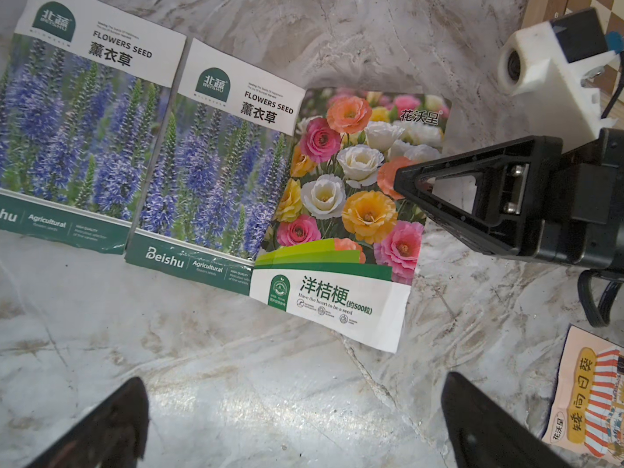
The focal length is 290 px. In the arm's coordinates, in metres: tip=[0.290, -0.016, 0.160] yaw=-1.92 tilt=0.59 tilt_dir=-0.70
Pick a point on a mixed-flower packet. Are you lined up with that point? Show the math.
Mixed-flower packet: at (345, 205)
Going straight down, the gripper lands at: (256, 305)
Error right in the picture ≈ 0.064 m
Error up in the picture ≈ 0.073 m
Picture right, in the arm's axes = (cos(yaw), sin(yaw)) = (cos(-1.92), sin(-1.92)) = (-0.342, -0.940)
Picture up, in the arm's axes = (-sin(yaw), cos(yaw)) = (0.940, -0.342)
Move = error right × picture right + error up × picture up = 0.064 × (-0.342, -0.940) + 0.073 × (0.940, -0.342) = (0.047, -0.085) m
Target = tip + move = (0.290, -0.016) + (0.047, -0.085) = (0.337, -0.101) m
Distance to move = √(0.047² + (-0.085)²) = 0.097 m
Lined up (within 0.02 m)? 0.097 ≥ 0.02, so no
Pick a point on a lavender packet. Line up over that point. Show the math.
Lavender packet: at (200, 169)
Going straight down, the gripper lands at: (256, 305)
Error right in the picture ≈ -0.045 m
Error up in the picture ≈ 0.103 m
Picture right, in the arm's axes = (cos(yaw), sin(yaw)) = (cos(-1.92), sin(-1.92)) = (-0.342, -0.940)
Picture up, in the arm's axes = (-sin(yaw), cos(yaw)) = (0.940, -0.342)
Move = error right × picture right + error up × picture up = -0.045 × (-0.342, -0.940) + 0.103 × (0.940, -0.342) = (0.112, 0.007) m
Target = tip + move = (0.290, -0.016) + (0.112, 0.007) = (0.402, -0.009) m
Distance to move = √(0.112² + 0.007²) = 0.112 m
Lined up before moving (within 0.02 m)? 0.112 ≥ 0.02, so no
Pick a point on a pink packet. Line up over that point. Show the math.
Pink packet: at (604, 409)
Going straight down, the gripper lands at: (256, 305)
Error right in the picture ≈ 0.361 m
Error up in the picture ≈ -0.114 m
Picture right, in the arm's axes = (cos(yaw), sin(yaw)) = (cos(-1.92), sin(-1.92)) = (-0.342, -0.940)
Picture up, in the arm's axes = (-sin(yaw), cos(yaw)) = (0.940, -0.342)
Move = error right × picture right + error up × picture up = 0.361 × (-0.342, -0.940) + (-0.114) × (0.940, -0.342) = (-0.231, -0.300) m
Target = tip + move = (0.290, -0.016) + (-0.231, -0.300) = (0.059, -0.316) m
Distance to move = √((-0.231)² + (-0.300)²) = 0.379 m
Lined up before moving (within 0.02 m)? 0.379 ≥ 0.02, so no
